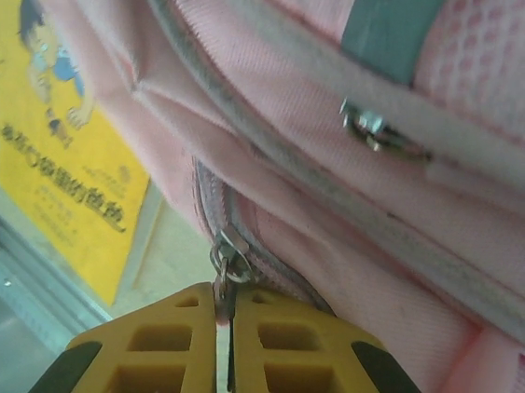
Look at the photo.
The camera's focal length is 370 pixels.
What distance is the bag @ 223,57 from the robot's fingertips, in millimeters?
Roughly 59 millimeters.
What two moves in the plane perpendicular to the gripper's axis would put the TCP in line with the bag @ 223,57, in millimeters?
1 millimeter to the left, 59 millimeters up.
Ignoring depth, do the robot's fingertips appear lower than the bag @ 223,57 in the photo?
Yes.
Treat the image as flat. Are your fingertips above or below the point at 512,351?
The fingertips appear above the point at 512,351 in the image.
